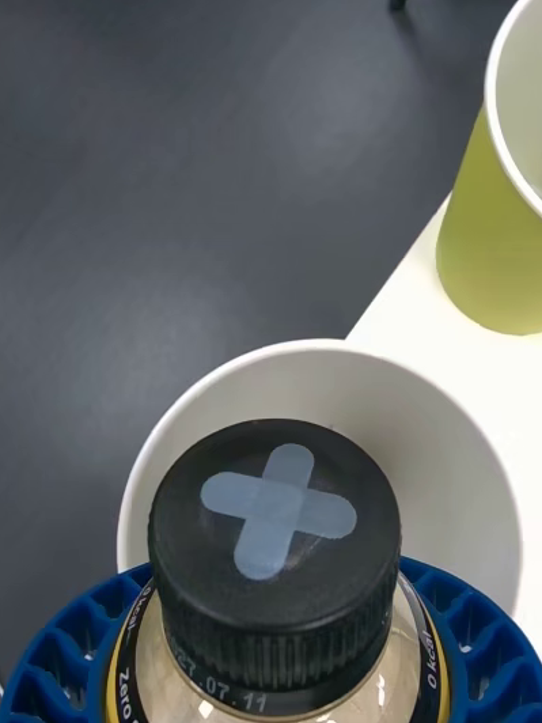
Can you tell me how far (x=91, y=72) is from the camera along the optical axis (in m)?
1.452

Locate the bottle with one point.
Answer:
(276, 594)

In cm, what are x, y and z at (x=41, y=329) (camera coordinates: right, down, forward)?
(-56.1, -7.7, 132.0)

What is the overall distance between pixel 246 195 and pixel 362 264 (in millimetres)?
339

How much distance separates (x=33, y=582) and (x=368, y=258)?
3.596 feet

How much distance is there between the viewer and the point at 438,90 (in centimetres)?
139.8

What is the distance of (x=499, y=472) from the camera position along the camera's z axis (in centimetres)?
26.8

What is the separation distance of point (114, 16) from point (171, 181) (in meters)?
0.506

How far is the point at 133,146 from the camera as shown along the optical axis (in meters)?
1.404

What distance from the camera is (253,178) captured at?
137.1 centimetres

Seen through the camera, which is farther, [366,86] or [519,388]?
[366,86]

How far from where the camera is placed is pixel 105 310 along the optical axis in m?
1.322

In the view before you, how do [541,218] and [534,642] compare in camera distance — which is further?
[534,642]

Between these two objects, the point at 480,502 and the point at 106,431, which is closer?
the point at 480,502

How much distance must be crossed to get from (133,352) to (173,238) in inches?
11.90

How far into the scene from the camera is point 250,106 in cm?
141.0

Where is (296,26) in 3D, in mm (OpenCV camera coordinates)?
(69, -882, 1447)

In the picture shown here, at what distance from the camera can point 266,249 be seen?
4.372 ft
